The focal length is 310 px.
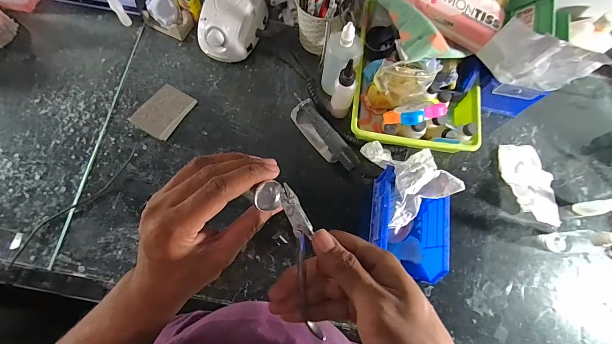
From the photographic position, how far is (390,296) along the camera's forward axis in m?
0.20

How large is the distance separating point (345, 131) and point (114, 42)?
1.664 ft

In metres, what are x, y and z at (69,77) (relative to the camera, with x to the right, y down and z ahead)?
(-0.463, -0.186, 0.610)

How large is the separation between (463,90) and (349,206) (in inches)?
11.67

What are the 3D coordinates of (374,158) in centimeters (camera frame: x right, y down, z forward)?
(11.8, -2.2, 53.5)

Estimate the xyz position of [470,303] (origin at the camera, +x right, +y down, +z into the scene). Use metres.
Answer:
(0.274, 0.219, 0.523)

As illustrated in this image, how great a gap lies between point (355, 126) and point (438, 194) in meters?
0.17

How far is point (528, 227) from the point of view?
565 mm

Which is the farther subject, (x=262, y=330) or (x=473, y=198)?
(x=473, y=198)

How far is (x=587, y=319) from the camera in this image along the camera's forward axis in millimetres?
519

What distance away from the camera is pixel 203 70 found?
629 millimetres

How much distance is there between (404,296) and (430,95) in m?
0.43

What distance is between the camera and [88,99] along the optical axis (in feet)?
1.97

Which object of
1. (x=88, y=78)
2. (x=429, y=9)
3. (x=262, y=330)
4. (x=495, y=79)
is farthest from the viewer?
(x=88, y=78)

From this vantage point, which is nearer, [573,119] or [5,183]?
[5,183]

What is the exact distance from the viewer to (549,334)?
1.673 ft

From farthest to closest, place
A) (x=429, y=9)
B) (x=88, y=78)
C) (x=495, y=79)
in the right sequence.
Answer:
(x=88, y=78) > (x=495, y=79) > (x=429, y=9)

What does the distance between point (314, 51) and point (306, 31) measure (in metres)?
0.05

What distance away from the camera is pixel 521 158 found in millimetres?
592

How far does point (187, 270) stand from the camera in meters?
0.24

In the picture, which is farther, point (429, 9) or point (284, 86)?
point (284, 86)

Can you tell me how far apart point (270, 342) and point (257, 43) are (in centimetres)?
56.2

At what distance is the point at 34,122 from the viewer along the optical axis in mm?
585
